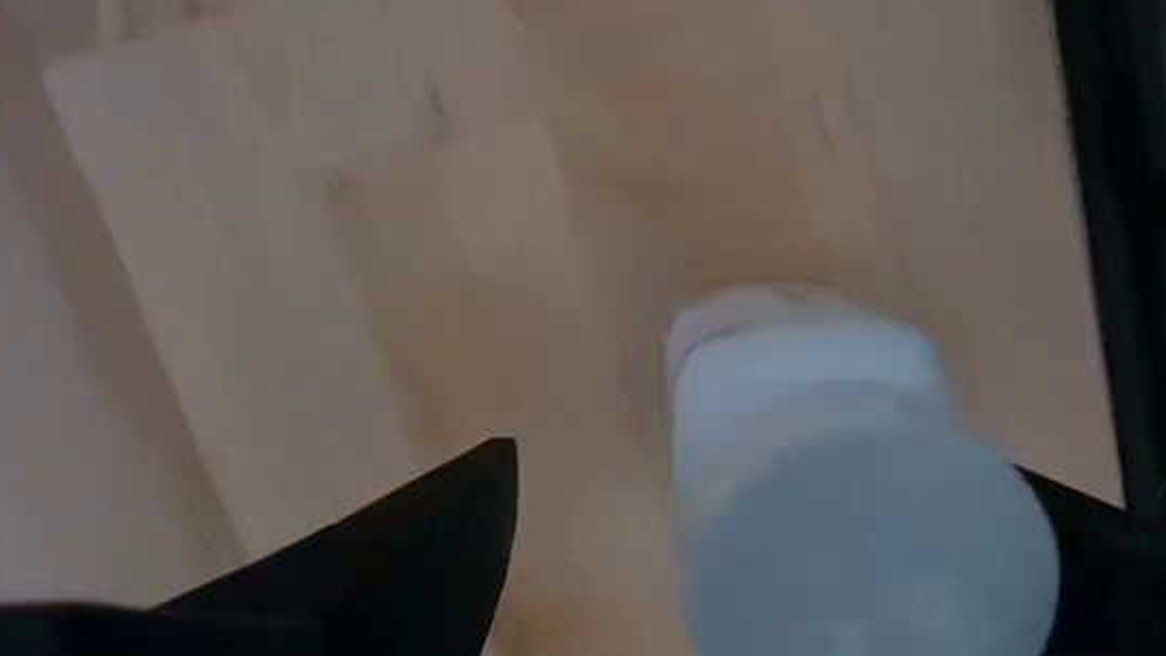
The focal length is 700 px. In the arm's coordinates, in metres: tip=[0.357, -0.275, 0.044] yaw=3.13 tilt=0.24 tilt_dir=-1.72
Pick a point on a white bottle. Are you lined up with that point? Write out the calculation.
White bottle: pixel (867, 548)
Going straight down, the gripper lands at: (737, 479)
Error right in the picture ≈ 0.010 m
Error up in the picture ≈ 0.002 m
Picture right, in the arm's axes = (cos(yaw), sin(yaw)) = (cos(3.13), sin(3.13)) = (-1.000, 0.012)
Picture up, in the arm's axes = (-sin(yaw), cos(yaw)) = (-0.012, -1.000)
Move = error right × picture right + error up × picture up = 0.010 × (-1.000, 0.012) + 0.002 × (-0.012, -1.000) = (-0.010, -0.002) m
Target = tip + move = (0.357, -0.275) + (-0.010, -0.002) = (0.347, -0.277) m
Length of the move = √((-0.010)² + (-0.002)²) = 0.010 m
Lined up (within 0.02 m)? 0.010 < 0.02, so yes
